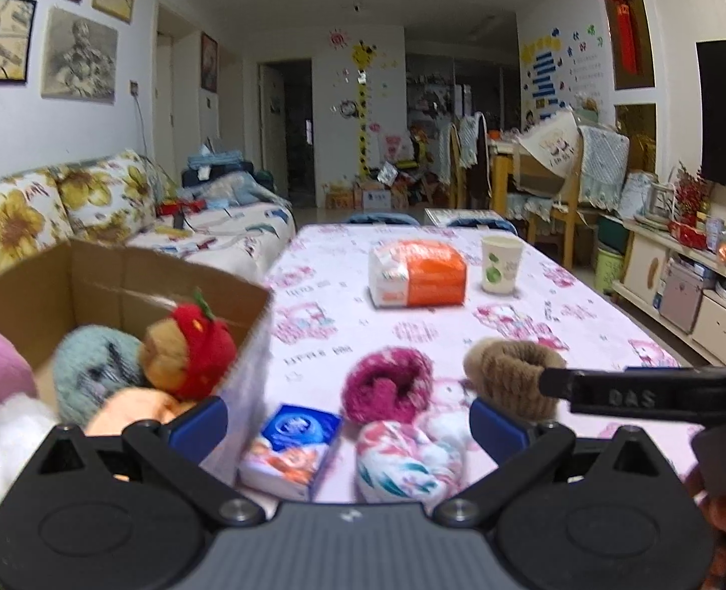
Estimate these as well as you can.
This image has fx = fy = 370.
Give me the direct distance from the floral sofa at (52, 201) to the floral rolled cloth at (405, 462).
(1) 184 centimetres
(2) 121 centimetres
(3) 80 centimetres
2

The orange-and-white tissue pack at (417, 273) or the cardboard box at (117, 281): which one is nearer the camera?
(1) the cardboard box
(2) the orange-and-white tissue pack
1

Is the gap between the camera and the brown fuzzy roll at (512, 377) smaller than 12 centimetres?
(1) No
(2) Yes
1

